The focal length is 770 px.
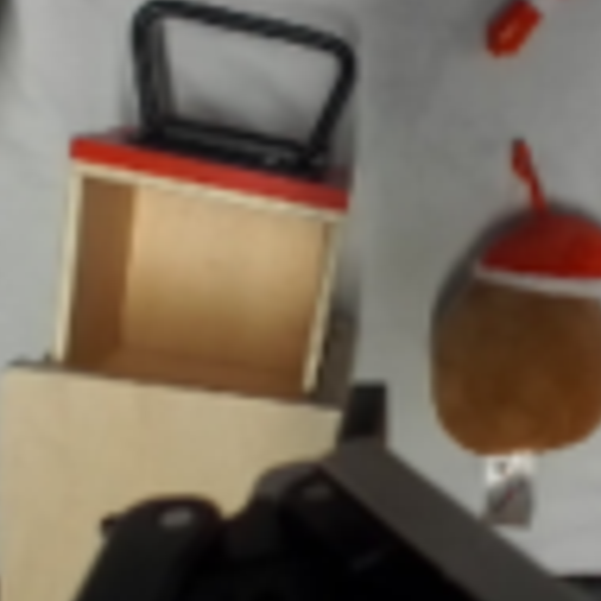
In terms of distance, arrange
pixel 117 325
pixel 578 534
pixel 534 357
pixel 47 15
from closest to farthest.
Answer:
pixel 534 357, pixel 47 15, pixel 117 325, pixel 578 534

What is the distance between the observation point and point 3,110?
0.420m

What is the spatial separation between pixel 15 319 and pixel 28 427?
0.110 m

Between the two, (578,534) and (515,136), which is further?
(578,534)

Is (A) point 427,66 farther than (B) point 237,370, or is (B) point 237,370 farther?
(B) point 237,370

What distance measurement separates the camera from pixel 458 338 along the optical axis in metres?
0.383

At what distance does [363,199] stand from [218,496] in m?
0.169

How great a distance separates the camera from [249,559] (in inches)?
4.08

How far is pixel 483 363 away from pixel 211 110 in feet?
0.623

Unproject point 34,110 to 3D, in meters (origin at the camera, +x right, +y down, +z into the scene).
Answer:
(-0.131, -0.096, 0.418)

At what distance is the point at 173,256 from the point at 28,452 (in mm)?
123

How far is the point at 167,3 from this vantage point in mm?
362

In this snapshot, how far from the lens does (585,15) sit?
1.201ft

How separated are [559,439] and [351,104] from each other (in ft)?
0.667

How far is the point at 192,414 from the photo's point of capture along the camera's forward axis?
35.9 centimetres

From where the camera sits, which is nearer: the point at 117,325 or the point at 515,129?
the point at 515,129

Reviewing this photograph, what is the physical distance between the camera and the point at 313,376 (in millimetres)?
370

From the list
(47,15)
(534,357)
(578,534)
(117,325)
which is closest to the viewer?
(534,357)

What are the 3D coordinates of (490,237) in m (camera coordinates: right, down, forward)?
(0.105, -0.035, 0.411)

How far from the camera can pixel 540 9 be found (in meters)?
0.354

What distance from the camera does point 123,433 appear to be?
1.199 feet

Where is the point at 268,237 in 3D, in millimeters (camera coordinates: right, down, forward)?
(-16, -34, 423)

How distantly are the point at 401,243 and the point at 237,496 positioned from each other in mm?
158
